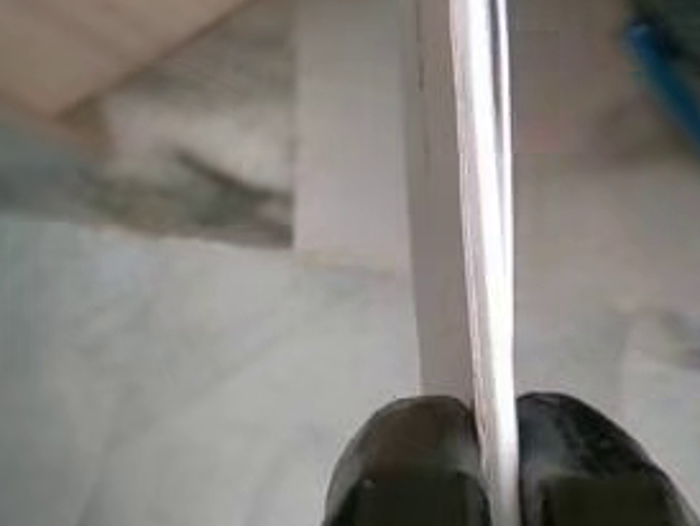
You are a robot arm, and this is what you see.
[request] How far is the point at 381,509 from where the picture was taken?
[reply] roughly 6.8cm
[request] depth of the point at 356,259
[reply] roughly 70.8cm
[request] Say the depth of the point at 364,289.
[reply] roughly 70.4cm
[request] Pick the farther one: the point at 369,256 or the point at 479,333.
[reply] the point at 369,256
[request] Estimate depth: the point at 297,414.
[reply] roughly 71.0cm
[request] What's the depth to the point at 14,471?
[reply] roughly 79.8cm
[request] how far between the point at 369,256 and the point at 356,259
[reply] roughly 0.9cm
